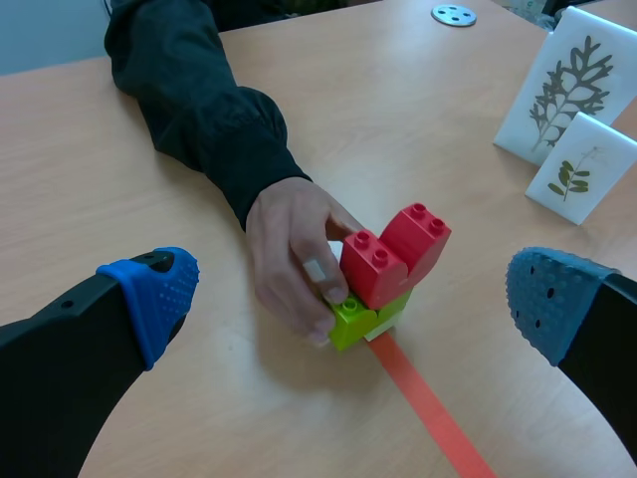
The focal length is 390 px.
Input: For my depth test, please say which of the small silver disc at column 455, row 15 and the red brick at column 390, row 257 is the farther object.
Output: the small silver disc
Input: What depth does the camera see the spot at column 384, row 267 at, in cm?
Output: 22.0 centimetres
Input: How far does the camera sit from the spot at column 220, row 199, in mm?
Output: 365 millimetres
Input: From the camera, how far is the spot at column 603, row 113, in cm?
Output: 35.8 centimetres
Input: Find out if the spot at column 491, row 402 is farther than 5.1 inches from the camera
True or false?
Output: true
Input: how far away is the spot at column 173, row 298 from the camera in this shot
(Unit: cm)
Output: 9.7 centimetres
